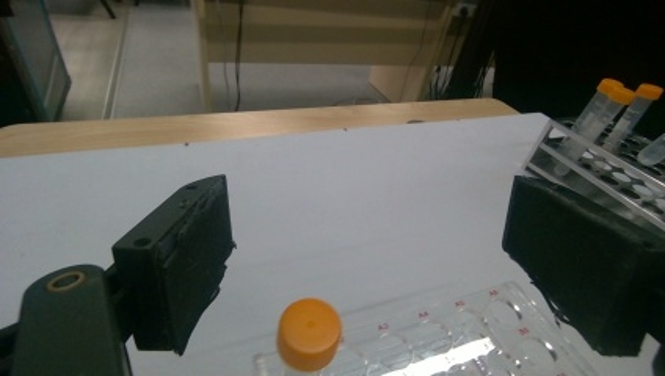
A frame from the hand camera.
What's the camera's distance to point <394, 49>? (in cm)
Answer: 166.8 cm
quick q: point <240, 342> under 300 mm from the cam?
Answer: Yes
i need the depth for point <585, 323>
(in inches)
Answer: 3.0 in
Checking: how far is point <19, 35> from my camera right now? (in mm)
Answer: 1135 mm
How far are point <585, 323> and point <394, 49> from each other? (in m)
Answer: 1.762 m
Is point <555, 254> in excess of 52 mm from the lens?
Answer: Yes
